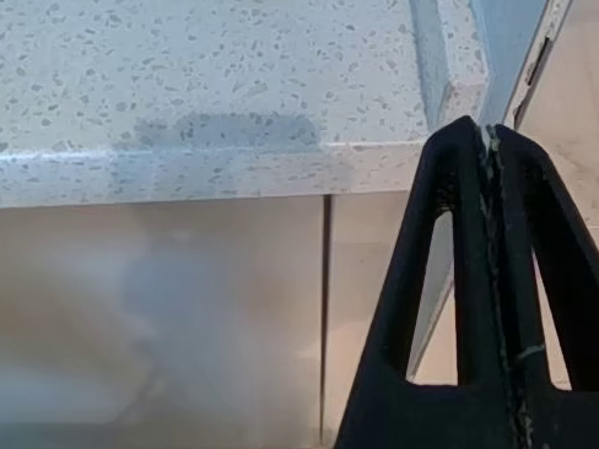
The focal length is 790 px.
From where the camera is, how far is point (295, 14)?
0.32 meters

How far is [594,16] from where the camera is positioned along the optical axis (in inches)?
7.56

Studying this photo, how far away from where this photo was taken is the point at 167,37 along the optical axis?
0.32m

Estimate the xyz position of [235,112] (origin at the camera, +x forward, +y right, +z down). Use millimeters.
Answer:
(305, -23, -42)

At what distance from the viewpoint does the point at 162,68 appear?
1.029 feet

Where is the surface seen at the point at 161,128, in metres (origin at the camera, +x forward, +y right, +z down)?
(0.302, -0.050, -0.036)

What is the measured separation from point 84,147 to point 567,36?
179 mm

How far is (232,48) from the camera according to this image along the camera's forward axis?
0.32 meters

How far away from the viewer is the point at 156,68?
1.032 feet

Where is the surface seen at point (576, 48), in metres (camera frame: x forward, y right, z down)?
(0.204, 0.074, -0.047)

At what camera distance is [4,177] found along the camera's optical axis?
0.30 meters

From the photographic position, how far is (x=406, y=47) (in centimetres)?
31.6

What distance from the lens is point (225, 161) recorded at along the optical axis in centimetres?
30.1

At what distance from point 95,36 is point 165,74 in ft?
0.11
